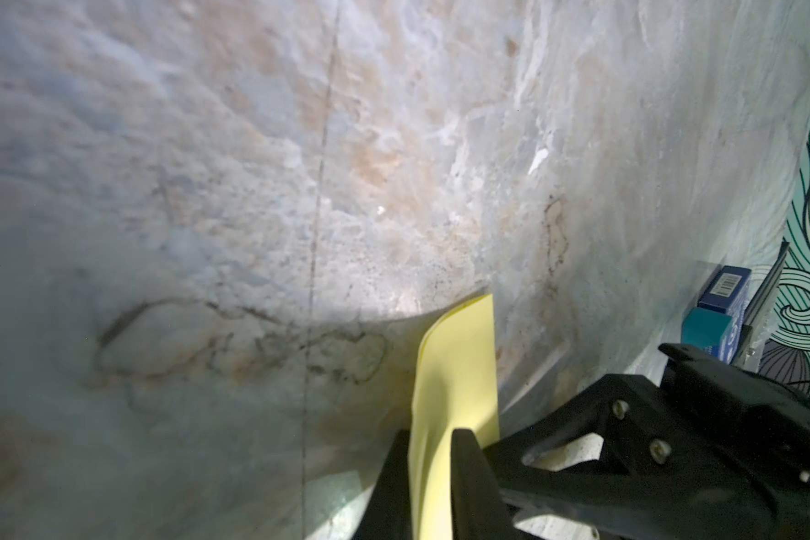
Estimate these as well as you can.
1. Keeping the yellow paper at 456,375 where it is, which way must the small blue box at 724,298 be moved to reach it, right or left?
left
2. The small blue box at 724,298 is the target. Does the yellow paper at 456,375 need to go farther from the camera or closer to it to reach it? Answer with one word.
farther
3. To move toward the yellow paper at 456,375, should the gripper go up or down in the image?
up
